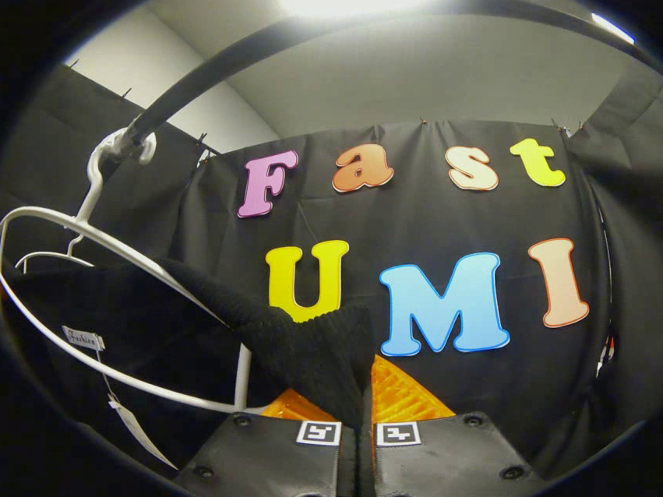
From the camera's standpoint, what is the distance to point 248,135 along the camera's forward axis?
2.06m

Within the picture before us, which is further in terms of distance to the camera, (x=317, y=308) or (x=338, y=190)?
(x=338, y=190)

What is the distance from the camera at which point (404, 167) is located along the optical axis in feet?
2.62

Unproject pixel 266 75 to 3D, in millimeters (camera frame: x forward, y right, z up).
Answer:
(1650, -638, 1711)

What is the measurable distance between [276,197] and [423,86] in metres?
1.81

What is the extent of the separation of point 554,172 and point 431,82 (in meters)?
1.64

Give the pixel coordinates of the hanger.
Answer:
(117, 248)

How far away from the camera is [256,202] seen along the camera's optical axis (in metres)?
0.96

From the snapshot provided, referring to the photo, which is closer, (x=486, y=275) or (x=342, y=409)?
(x=342, y=409)

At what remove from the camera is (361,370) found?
4.18 inches

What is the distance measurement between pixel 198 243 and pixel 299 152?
622mm

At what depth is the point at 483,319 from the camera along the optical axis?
518 mm

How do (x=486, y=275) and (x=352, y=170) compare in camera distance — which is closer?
(x=486, y=275)

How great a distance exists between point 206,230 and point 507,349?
3.852 feet

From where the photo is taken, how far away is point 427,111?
1.89 meters

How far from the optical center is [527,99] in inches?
52.20

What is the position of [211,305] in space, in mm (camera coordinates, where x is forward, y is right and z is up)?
(142, -77, -41)

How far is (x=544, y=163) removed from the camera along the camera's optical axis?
23.33 inches
